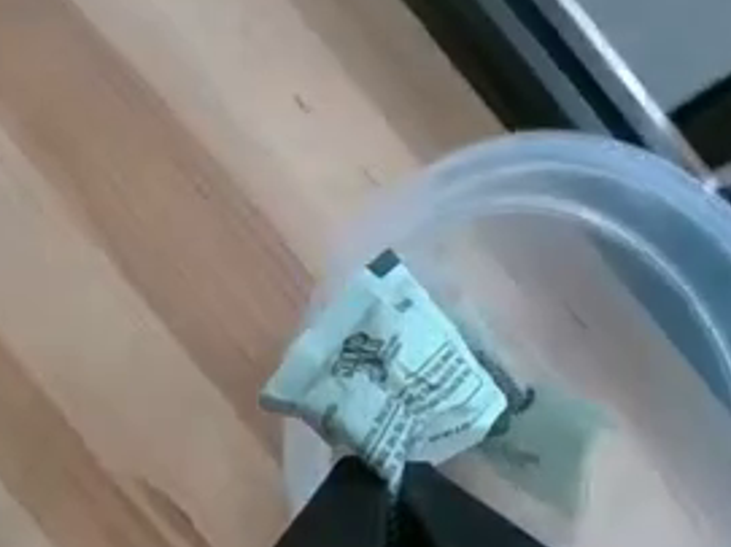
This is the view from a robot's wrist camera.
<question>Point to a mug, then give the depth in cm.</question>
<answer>This photo doesn't show any mug.</answer>
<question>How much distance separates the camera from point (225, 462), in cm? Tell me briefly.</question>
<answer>The camera is 17.4 centimeters from point (225, 462).</answer>
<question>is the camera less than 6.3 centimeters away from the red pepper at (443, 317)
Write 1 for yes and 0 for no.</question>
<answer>There isn't a red pepper in this view.</answer>
